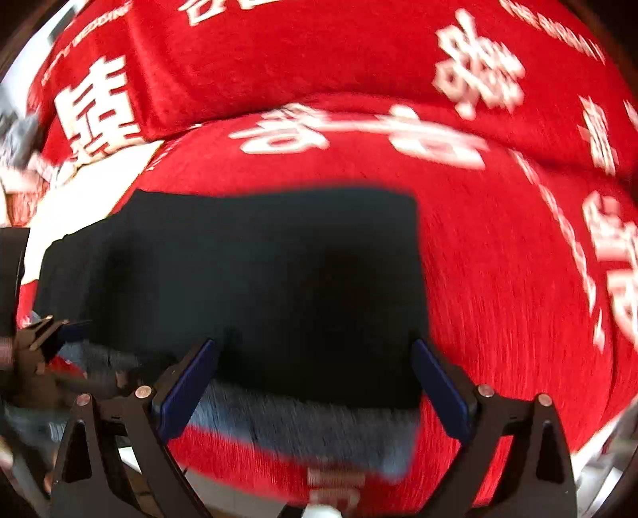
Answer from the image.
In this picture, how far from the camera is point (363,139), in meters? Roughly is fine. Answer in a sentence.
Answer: In camera coordinates, point (363,139) has a depth of 0.27 meters.
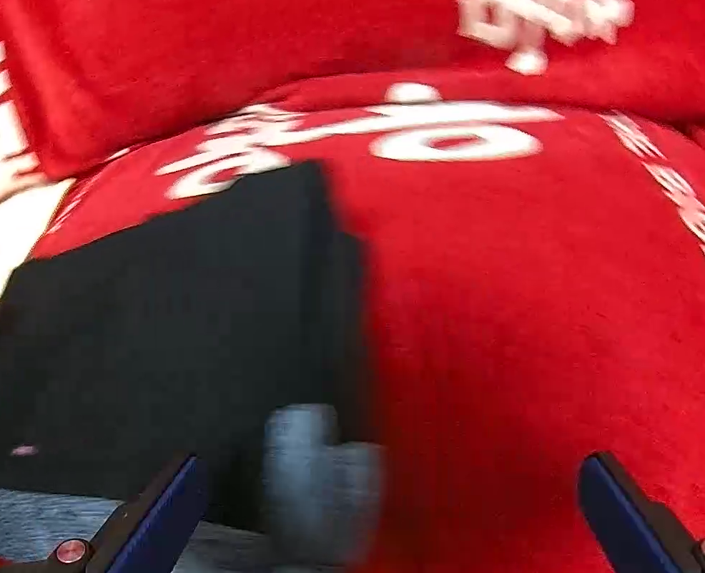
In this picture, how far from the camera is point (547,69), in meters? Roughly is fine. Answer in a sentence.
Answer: In camera coordinates, point (547,69) has a depth of 0.38 meters.
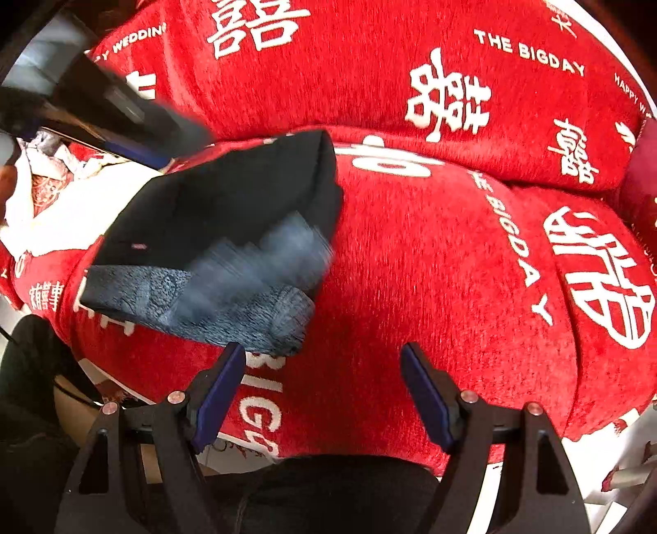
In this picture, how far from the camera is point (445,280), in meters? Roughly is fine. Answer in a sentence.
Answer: In camera coordinates, point (445,280) has a depth of 0.22 meters.
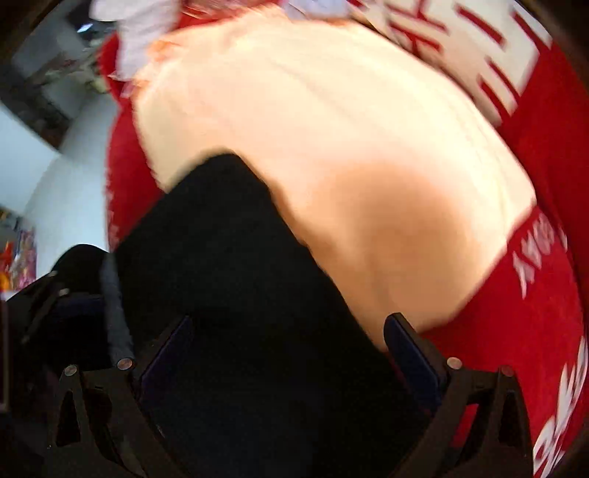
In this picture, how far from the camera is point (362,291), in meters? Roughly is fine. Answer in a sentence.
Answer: In camera coordinates, point (362,291) has a depth of 0.14 meters.
